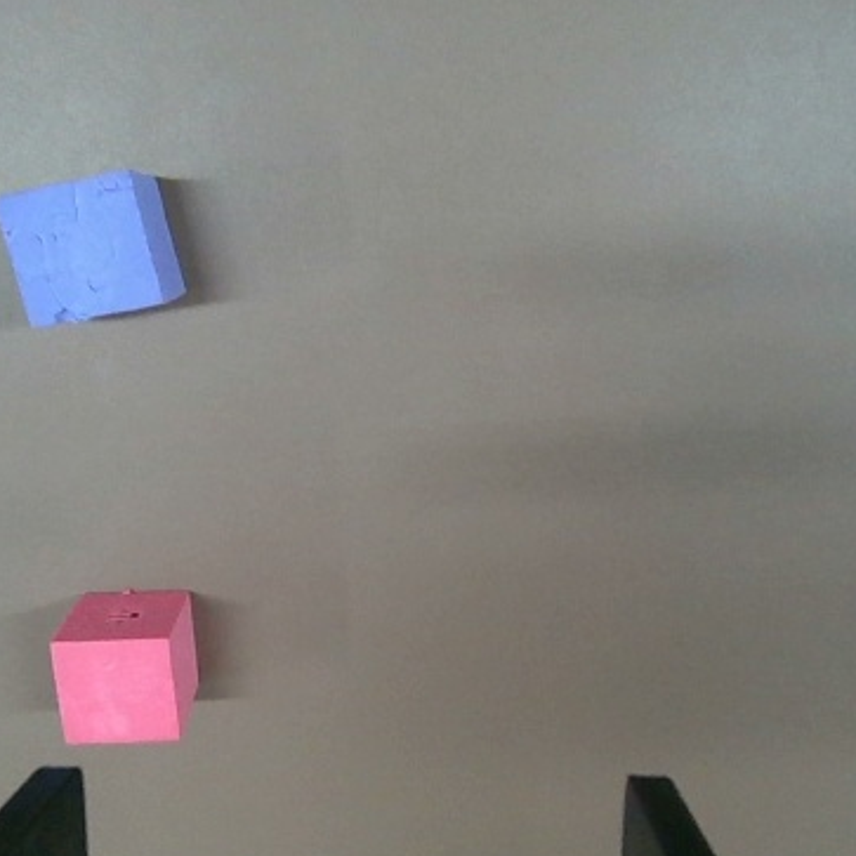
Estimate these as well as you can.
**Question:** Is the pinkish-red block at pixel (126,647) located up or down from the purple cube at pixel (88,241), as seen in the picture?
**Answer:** down

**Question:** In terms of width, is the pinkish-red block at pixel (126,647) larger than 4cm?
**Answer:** yes

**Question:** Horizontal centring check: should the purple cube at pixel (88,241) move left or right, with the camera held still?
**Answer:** right

